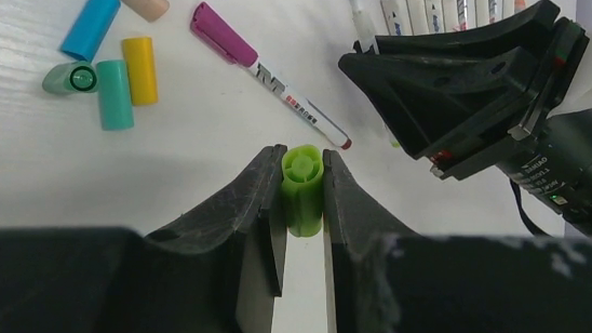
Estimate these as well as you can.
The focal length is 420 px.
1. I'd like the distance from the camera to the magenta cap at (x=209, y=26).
I'd estimate 214 millimetres.
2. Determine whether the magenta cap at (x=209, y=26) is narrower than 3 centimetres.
Yep.
